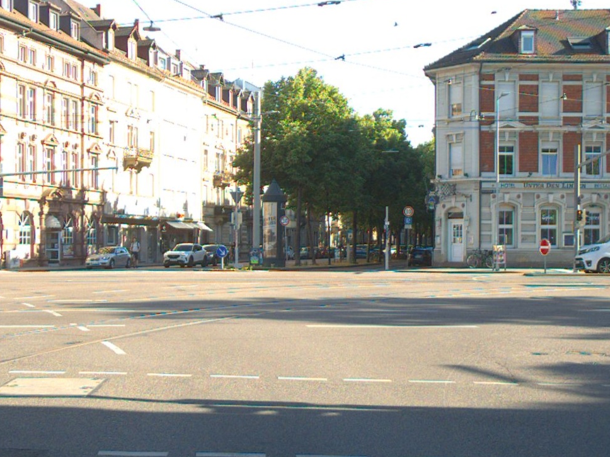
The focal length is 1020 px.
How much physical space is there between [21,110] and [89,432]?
59900mm

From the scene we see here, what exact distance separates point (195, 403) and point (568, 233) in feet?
171

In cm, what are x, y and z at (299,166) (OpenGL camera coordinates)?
(-36, 395, -6784)

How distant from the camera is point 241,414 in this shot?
27.7ft

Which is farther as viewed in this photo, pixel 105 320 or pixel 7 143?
pixel 7 143

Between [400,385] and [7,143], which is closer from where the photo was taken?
[400,385]

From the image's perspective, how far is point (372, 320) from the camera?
1811cm

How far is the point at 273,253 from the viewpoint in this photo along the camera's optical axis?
65.0 m

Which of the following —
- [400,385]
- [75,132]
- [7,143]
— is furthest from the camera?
[75,132]

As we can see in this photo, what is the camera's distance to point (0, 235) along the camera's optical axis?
61860 mm

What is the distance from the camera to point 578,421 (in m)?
8.68

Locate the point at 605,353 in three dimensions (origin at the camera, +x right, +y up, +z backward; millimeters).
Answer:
(3988, -1583, -13650)

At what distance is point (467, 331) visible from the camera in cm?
1627

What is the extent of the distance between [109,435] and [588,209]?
178 feet

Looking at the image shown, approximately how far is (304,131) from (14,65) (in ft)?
62.9

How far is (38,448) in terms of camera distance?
6.97m

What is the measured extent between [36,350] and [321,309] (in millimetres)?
8230

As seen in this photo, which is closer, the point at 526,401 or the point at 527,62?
the point at 526,401

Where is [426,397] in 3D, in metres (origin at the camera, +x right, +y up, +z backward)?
(1.15, -1.54, -9.72)

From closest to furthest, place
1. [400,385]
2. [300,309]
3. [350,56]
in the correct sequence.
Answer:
[400,385] < [300,309] < [350,56]

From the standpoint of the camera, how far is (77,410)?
832 cm

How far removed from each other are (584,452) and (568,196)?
173 feet

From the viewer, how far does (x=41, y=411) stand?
831 cm
